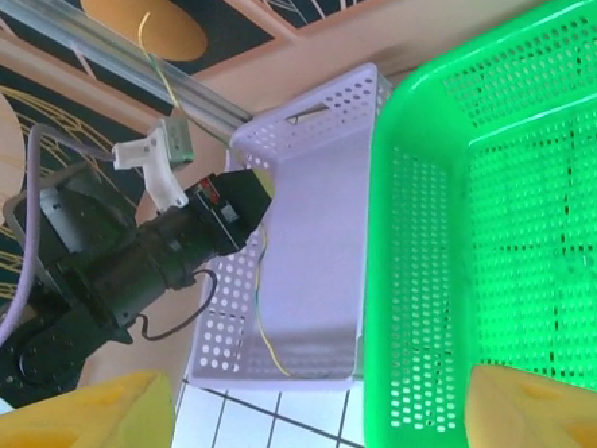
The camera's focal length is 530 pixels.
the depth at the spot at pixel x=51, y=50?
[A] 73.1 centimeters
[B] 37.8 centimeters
A
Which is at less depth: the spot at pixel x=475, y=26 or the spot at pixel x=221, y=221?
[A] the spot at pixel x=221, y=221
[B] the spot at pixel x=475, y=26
A
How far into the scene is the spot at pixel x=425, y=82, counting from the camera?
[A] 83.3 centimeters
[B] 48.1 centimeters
B
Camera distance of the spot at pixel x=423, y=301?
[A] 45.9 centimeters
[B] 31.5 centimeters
A
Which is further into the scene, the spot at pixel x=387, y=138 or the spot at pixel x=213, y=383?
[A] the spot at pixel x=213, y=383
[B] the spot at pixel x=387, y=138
A
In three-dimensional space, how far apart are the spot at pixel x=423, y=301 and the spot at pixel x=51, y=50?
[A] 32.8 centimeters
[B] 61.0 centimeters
B
